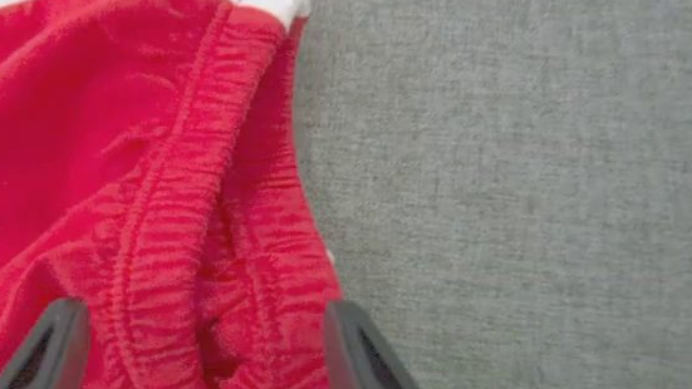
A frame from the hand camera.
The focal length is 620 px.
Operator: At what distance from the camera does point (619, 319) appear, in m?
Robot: Around 0.155 m
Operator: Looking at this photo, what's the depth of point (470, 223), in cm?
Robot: Around 15.8 cm
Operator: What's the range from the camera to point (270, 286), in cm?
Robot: Around 12.7 cm
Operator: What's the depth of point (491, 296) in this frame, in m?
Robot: Around 0.153 m
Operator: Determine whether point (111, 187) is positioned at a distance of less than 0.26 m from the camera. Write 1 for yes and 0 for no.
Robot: 1
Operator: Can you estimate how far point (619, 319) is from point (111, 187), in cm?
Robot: Around 11.8 cm
